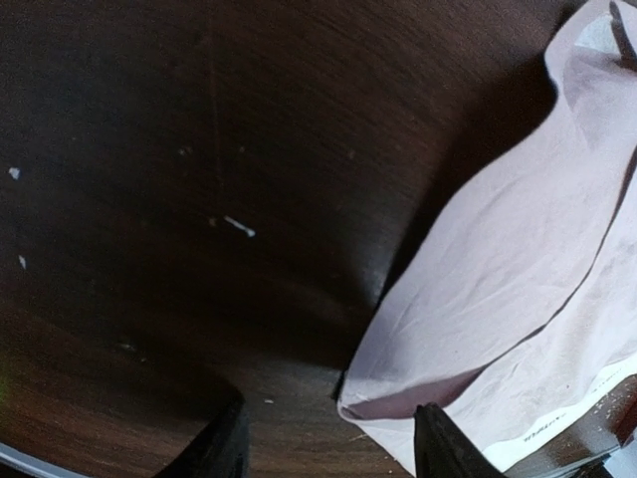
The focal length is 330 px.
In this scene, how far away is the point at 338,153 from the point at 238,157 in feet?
0.07

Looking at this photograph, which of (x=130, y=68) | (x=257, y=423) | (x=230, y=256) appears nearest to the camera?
(x=130, y=68)

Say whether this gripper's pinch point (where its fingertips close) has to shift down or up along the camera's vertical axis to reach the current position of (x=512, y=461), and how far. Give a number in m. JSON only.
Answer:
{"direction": "down", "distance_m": 0.108}

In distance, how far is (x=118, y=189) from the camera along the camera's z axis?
0.06m

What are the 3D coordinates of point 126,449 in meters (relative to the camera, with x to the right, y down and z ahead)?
(-0.074, 0.073, 0.092)

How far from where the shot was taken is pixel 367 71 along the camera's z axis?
0.06 metres

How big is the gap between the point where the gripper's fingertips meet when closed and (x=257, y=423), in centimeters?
2.6

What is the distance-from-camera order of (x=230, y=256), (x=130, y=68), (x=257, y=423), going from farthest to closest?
1. (x=257, y=423)
2. (x=230, y=256)
3. (x=130, y=68)

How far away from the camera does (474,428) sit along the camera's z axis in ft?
0.46

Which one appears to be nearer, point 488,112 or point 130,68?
point 130,68

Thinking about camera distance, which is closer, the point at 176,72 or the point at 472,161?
the point at 176,72

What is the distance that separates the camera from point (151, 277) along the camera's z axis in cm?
7.1

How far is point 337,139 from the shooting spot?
0.07 meters

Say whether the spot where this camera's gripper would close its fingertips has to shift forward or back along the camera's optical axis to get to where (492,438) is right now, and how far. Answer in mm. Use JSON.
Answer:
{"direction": "forward", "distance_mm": 60}

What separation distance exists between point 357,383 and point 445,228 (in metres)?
0.06

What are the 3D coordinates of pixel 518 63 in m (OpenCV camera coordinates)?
(0.051, -0.050, 0.071)

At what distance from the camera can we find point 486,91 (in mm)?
72

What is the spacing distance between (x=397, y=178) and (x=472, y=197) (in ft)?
0.08

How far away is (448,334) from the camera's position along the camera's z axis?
0.338ft

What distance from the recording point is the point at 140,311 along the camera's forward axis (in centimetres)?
7.3

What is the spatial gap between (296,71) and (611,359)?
10.50 inches

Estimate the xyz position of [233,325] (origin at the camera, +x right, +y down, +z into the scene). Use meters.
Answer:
(-0.024, 0.019, 0.081)

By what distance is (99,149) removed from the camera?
56 mm

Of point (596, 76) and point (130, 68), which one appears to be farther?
point (596, 76)

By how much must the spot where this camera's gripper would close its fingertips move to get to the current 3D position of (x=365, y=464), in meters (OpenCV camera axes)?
(0.016, 0.044, 0.035)

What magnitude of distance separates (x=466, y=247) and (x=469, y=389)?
0.07 m

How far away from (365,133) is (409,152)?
1.2cm
